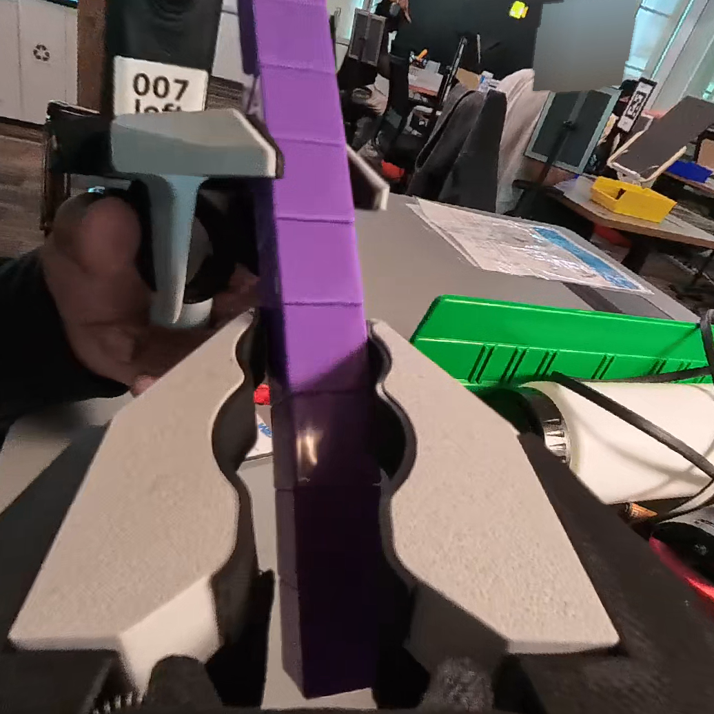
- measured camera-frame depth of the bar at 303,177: 5 inches.
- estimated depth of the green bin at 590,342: 14 inches.
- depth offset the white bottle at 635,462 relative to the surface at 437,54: -182 inches.
